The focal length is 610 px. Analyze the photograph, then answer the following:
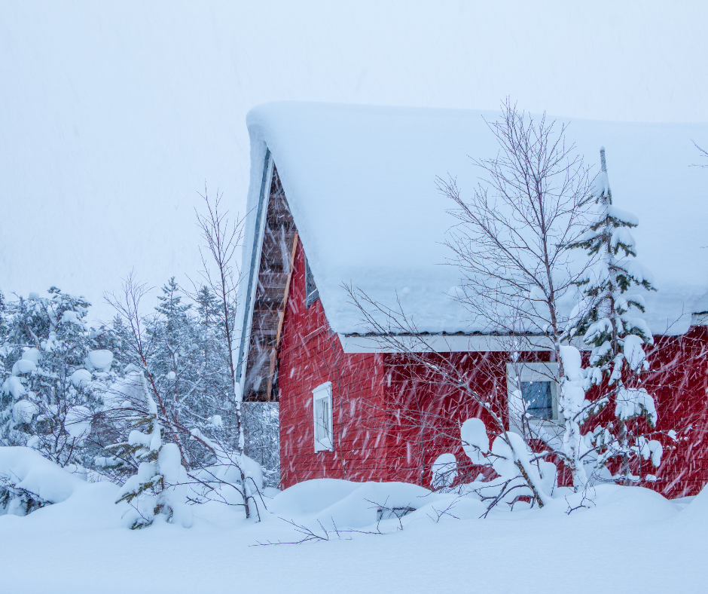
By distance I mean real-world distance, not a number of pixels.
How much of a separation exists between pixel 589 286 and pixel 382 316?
204 cm

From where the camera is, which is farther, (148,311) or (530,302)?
(148,311)

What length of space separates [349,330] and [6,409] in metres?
17.8

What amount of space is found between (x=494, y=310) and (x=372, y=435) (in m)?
2.58

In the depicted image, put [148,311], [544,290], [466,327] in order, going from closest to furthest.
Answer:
[544,290], [466,327], [148,311]

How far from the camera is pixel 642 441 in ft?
19.6

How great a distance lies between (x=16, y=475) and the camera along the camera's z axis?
250 inches

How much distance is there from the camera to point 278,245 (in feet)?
35.3

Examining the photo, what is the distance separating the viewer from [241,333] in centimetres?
1084

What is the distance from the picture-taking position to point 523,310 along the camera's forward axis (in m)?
5.99

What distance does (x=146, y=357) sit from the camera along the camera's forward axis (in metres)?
7.82

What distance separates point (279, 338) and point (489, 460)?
7960 mm

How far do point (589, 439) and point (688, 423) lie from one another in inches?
131

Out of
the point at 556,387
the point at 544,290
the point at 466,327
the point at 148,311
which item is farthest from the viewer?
the point at 148,311

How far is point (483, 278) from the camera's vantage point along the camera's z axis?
676 centimetres

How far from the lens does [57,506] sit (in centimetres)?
596

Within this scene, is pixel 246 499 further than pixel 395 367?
No

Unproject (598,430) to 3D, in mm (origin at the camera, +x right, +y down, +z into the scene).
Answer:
(2230, 1220, 5602)

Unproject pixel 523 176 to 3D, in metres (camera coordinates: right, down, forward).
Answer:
(1.55, -1.11, 5.62)

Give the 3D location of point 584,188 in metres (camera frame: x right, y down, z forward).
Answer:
(2.84, -1.33, 7.58)

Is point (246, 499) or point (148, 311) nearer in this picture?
point (246, 499)

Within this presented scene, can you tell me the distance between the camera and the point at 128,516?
4.91m

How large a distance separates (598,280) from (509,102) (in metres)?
2.07
